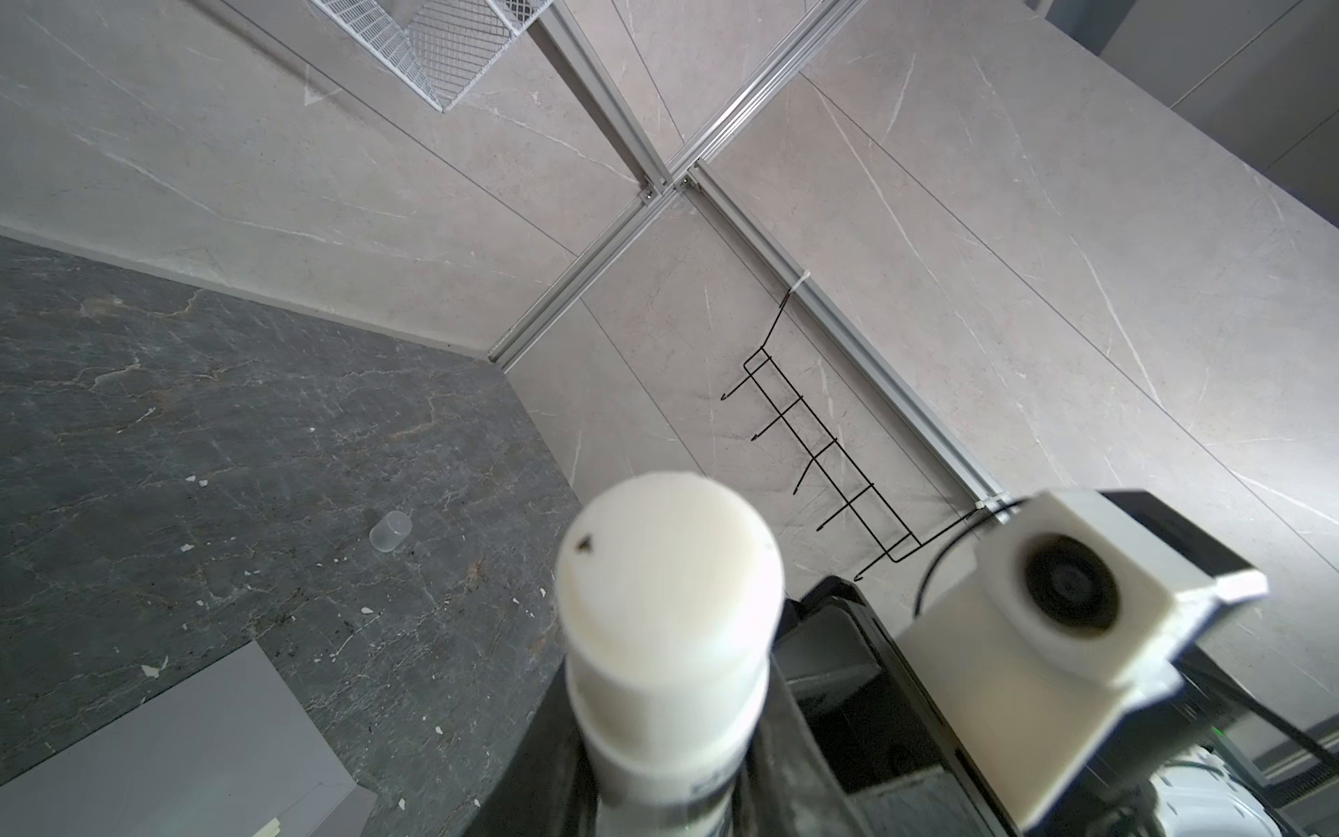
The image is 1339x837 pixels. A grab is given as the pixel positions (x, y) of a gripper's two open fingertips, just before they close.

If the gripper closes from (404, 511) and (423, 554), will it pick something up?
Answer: No

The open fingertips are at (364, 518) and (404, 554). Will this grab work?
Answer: Yes

